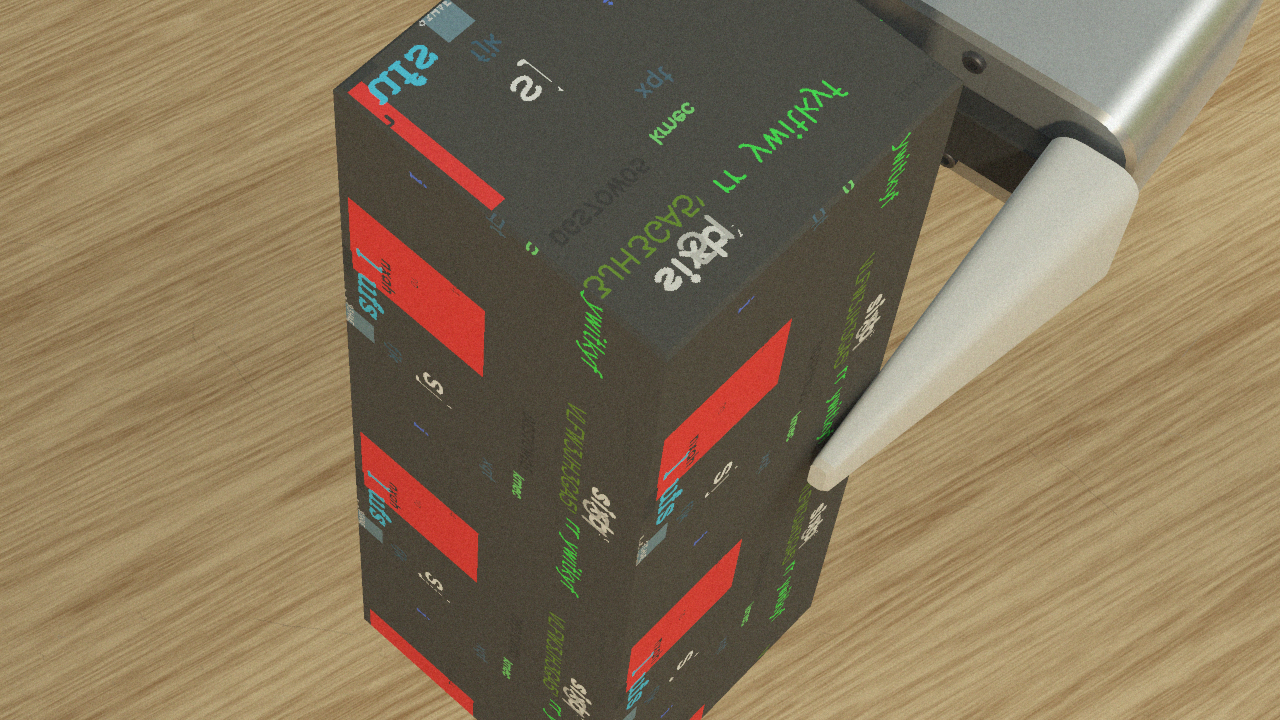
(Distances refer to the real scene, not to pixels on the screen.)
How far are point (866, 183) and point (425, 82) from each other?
69 millimetres

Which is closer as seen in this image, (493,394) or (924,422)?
(493,394)

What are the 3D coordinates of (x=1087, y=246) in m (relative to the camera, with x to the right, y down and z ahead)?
(0.085, -0.022, 0.519)

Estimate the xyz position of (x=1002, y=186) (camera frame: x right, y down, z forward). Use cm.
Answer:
(7.3, -3.5, 54.6)

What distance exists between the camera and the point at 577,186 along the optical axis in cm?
41.1

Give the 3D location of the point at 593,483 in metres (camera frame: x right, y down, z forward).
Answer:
(-0.008, 0.020, 0.448)

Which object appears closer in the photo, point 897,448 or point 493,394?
point 493,394

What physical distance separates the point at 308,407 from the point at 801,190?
0.519m

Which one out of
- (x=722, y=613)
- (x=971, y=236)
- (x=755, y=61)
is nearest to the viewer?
(x=755, y=61)

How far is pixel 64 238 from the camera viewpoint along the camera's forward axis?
0.963 meters

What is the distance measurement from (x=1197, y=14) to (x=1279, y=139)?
18.80 inches

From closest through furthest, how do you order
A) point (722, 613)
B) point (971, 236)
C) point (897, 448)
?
point (722, 613)
point (897, 448)
point (971, 236)

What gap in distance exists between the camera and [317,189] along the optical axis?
97.9cm

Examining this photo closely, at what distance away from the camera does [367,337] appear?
18.80 inches

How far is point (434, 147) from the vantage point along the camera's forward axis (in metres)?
0.412

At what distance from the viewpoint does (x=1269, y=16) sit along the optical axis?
1039mm

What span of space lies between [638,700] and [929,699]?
32.3cm

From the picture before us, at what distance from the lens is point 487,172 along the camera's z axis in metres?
0.411

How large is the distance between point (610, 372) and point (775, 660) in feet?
1.452

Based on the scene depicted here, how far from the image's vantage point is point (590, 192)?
0.410m

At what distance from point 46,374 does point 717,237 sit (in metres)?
0.556

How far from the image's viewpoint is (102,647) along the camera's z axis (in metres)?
0.848
